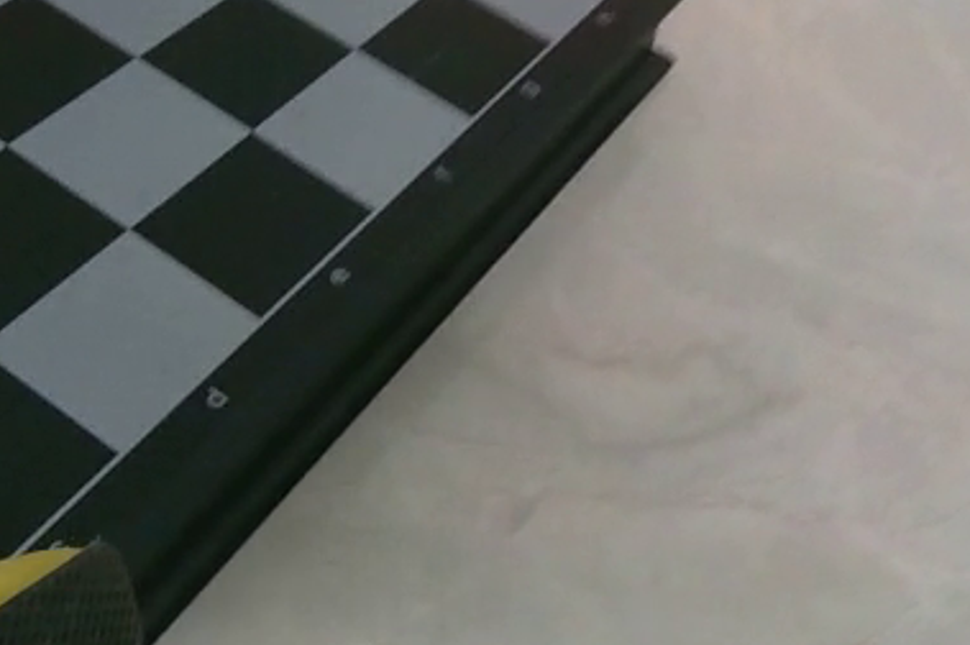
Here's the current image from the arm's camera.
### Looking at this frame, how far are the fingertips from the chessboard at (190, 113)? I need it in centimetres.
Approximately 20.6 cm.

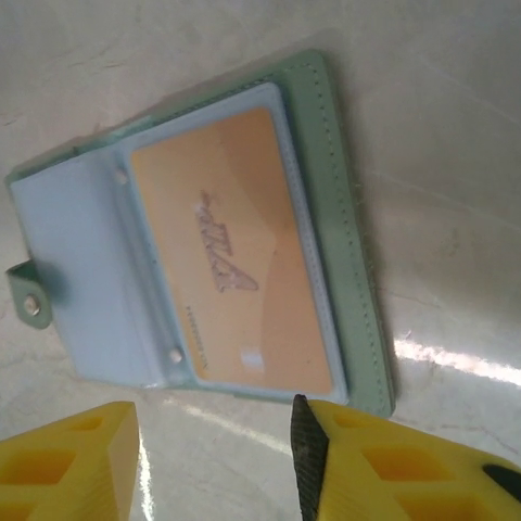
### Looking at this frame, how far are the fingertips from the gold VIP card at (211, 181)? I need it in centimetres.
Approximately 6.9 cm.

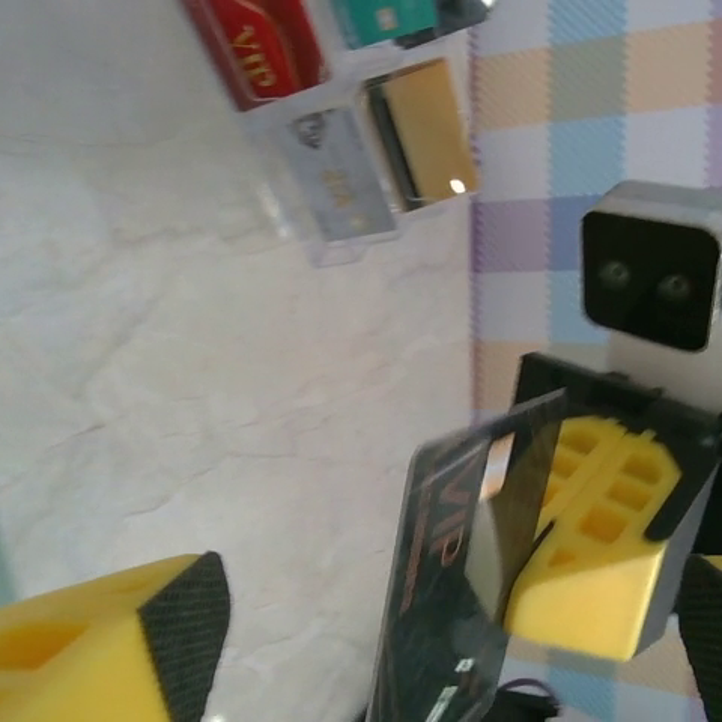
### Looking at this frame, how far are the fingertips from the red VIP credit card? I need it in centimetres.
Approximately 30.3 cm.

